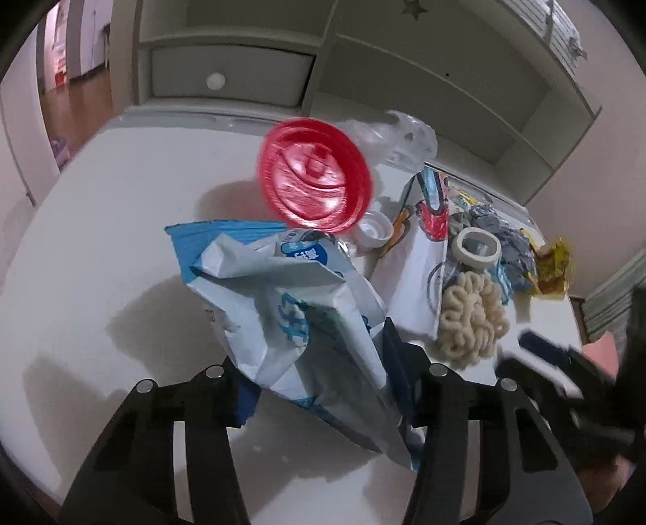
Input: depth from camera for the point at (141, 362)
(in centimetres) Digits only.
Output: 10.2
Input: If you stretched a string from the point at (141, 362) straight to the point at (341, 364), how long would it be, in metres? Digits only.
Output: 0.112
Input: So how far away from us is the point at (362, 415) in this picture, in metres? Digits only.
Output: 0.083
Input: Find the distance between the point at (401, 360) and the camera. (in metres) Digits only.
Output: 0.084
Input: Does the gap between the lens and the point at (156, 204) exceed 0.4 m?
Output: No
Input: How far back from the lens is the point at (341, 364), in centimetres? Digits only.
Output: 8.5
